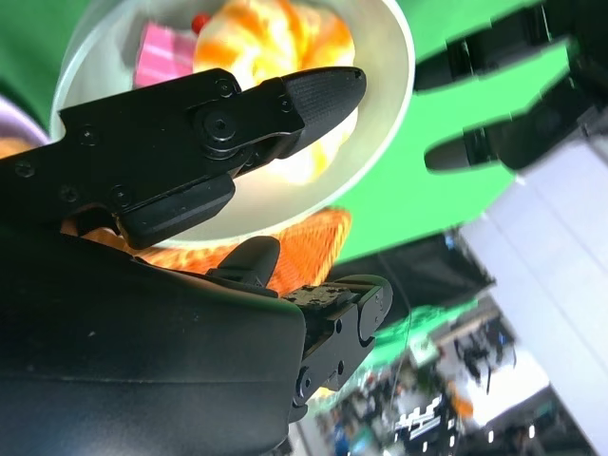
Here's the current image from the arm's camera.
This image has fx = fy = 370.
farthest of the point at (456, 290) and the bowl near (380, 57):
the point at (456, 290)
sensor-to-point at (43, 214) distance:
6.1 cm
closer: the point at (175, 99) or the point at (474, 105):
the point at (175, 99)
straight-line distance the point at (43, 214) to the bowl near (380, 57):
23.6 cm
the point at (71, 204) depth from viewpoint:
6.4 cm
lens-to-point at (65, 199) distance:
6.3 cm
